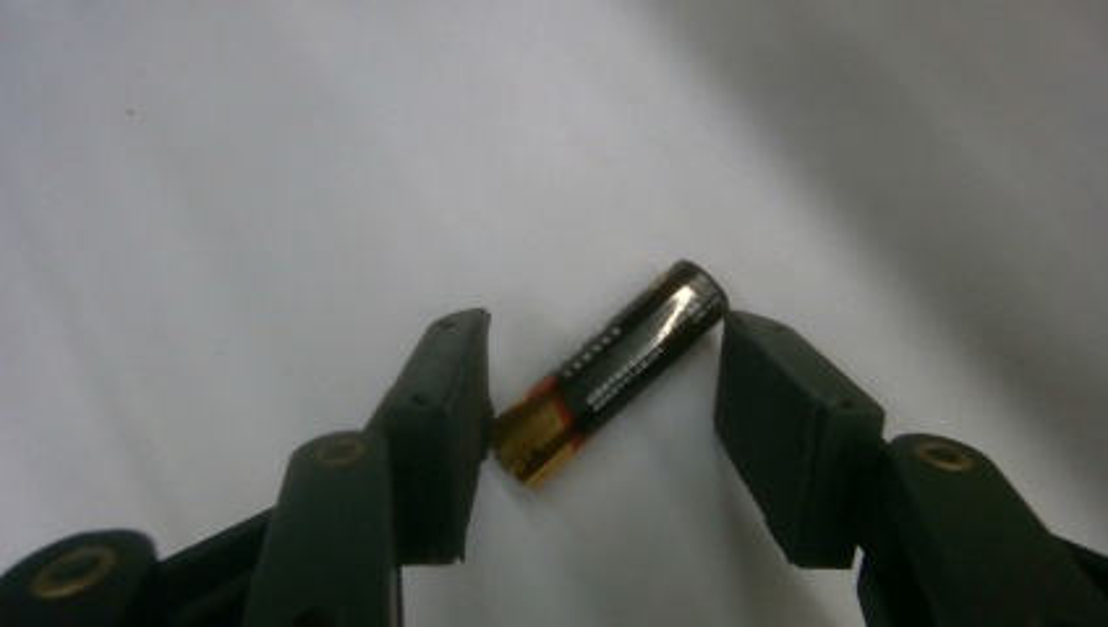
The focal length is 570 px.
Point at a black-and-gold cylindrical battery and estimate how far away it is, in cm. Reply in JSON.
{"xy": [623, 374], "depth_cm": 9.9}
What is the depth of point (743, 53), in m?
0.12
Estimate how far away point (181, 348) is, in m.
0.12
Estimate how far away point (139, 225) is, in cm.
12.2
